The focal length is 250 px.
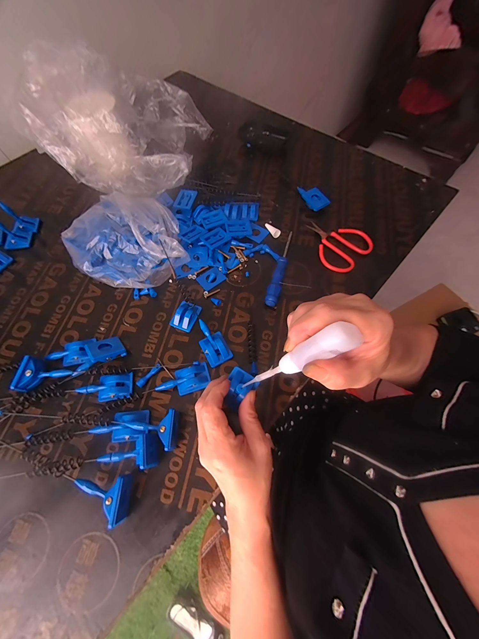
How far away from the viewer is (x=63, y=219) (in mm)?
489

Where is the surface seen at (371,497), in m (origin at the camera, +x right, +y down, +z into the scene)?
(0.118, 0.160, 0.224)

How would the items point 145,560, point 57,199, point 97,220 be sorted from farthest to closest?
point 57,199
point 97,220
point 145,560

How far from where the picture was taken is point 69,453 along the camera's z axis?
306 millimetres

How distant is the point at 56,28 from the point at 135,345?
0.697 meters

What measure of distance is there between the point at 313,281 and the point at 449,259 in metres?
1.374

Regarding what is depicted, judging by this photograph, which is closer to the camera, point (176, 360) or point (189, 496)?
point (189, 496)

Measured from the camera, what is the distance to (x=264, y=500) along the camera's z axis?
0.808 feet

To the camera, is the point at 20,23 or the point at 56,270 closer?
the point at 56,270

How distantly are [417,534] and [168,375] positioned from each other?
0.288 m

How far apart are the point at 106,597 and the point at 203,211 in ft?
1.710

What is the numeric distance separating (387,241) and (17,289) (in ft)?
2.037

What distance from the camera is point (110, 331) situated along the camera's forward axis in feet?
1.229

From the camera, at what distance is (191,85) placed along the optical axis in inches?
27.01

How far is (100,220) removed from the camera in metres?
0.406

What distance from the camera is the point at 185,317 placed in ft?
1.221

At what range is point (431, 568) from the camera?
162 millimetres

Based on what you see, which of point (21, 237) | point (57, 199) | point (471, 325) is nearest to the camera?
point (21, 237)

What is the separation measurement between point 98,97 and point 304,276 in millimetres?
476

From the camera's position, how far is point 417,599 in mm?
156

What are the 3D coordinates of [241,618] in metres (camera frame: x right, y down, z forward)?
(0.002, 0.302, 0.253)

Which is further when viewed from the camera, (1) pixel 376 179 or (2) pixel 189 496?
(1) pixel 376 179

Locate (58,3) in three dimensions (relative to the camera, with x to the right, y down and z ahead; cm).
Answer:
(-37.6, -65.9, 51.9)
